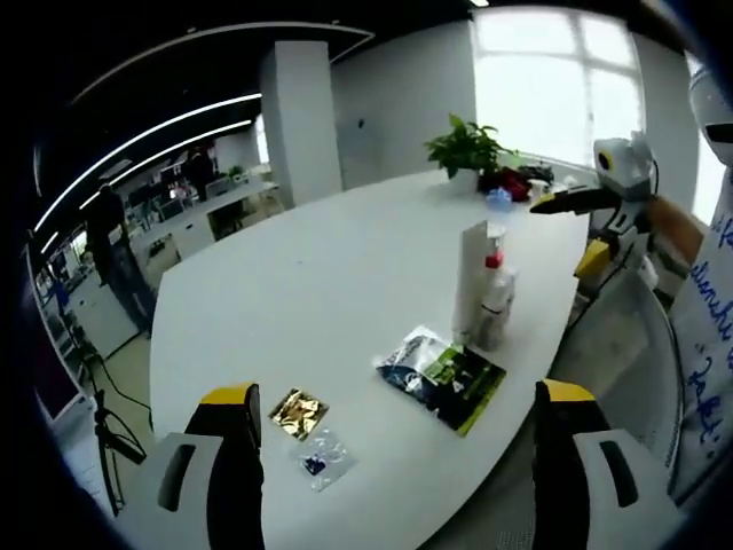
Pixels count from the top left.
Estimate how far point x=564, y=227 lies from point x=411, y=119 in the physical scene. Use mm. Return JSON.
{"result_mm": 2409}
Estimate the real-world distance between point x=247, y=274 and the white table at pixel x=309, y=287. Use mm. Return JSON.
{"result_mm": 235}
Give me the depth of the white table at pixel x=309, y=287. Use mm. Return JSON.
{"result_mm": 511}
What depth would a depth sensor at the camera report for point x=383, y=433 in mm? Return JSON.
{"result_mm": 247}
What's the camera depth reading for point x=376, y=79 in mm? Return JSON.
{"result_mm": 2297}
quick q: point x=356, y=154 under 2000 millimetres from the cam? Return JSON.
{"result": false}
